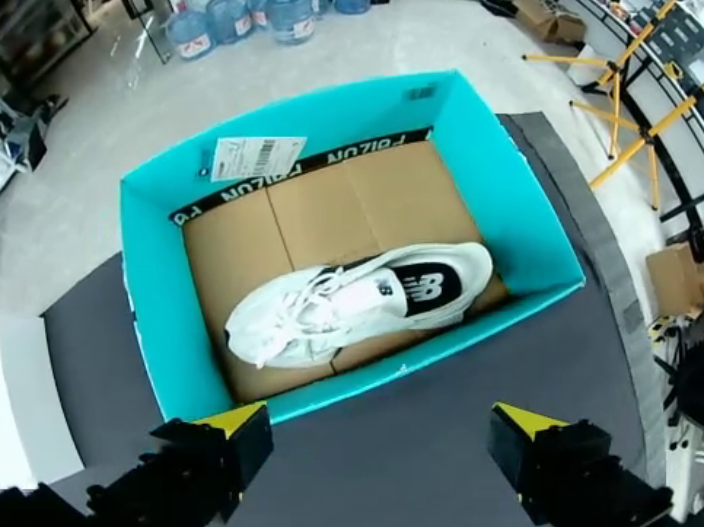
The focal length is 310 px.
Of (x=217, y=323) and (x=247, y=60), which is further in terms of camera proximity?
(x=247, y=60)

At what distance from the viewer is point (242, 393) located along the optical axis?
1.126 ft

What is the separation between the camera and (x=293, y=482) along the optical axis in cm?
31.7

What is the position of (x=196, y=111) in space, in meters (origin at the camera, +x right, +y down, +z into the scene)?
(-0.911, -0.895, 1.451)

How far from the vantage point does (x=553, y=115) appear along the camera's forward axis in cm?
146.0

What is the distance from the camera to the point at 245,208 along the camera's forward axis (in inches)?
16.06

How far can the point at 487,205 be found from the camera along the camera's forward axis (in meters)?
0.356

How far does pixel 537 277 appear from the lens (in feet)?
0.992

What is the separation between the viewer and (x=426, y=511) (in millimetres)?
302

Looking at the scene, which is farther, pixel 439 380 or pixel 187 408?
pixel 439 380

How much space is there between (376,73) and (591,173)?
1371mm

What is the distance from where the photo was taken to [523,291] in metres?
0.336

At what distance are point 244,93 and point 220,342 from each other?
1.606 metres

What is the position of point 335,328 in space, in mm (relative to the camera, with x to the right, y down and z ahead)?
(-15, 60, 279)

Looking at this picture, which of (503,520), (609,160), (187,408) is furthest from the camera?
(609,160)

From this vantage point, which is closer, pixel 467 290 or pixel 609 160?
pixel 467 290

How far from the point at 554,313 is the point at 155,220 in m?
0.556

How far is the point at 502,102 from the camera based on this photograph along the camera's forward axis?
1.466 metres

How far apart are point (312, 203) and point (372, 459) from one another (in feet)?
1.135

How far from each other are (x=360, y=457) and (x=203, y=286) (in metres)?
0.304

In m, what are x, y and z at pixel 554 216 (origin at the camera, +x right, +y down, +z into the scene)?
(0.192, -0.051, 0.247)

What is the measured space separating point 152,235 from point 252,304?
0.151 meters

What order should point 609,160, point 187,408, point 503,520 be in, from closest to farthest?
point 187,408, point 503,520, point 609,160
